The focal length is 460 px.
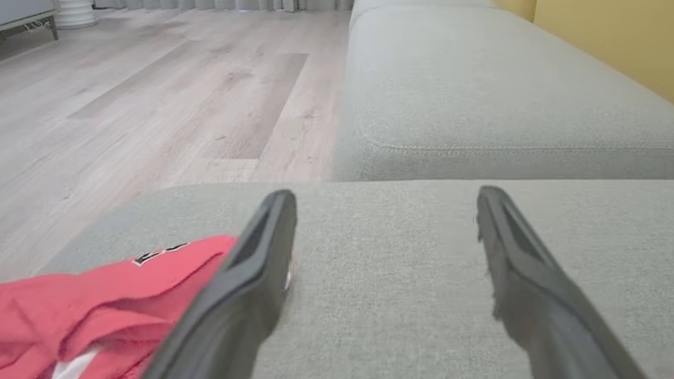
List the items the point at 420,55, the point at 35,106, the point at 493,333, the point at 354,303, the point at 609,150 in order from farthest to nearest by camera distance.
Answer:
1. the point at 35,106
2. the point at 420,55
3. the point at 609,150
4. the point at 354,303
5. the point at 493,333

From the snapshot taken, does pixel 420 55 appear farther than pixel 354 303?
Yes

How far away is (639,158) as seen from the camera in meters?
0.586

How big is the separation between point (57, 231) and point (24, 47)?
2.049 meters

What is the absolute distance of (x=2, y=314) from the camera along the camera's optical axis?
26.6 cm

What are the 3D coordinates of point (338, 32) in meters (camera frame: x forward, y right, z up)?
(2.822, 0.014, 0.979)

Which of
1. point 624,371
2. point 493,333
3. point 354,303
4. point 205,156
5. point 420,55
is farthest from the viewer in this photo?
point 205,156

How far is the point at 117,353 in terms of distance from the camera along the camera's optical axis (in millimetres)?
234

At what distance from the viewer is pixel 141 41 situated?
8.683ft

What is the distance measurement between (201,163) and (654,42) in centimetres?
113.2

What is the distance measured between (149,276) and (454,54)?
2.552 ft

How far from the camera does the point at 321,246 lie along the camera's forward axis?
358 mm

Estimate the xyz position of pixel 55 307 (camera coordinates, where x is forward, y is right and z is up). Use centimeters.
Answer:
(25.4, -14.5, -6.1)

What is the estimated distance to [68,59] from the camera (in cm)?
235.2

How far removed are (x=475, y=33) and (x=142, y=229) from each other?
0.924 metres

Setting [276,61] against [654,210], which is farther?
[276,61]

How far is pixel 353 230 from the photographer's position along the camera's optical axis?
1.229ft

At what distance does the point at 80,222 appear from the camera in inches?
42.41

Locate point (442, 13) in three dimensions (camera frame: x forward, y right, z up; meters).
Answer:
(1.316, 0.313, 0.524)

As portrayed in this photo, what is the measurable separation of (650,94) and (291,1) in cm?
321.1

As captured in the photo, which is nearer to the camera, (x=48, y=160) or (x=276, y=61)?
(x=48, y=160)

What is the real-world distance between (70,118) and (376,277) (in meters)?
1.649

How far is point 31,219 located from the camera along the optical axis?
1098mm
